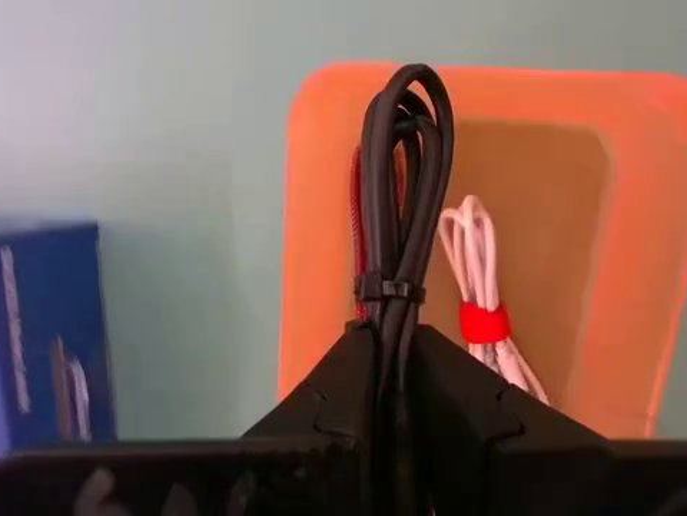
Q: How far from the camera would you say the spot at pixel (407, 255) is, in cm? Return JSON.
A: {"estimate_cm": 10.0}
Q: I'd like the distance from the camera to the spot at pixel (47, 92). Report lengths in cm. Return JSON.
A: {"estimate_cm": 26.1}
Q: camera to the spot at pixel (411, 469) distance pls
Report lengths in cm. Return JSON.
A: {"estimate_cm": 8.4}
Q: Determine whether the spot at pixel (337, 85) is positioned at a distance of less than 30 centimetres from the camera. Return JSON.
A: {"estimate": true}
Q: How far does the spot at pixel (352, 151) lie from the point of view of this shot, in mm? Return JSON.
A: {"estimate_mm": 227}
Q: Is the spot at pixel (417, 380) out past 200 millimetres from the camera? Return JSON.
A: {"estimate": false}
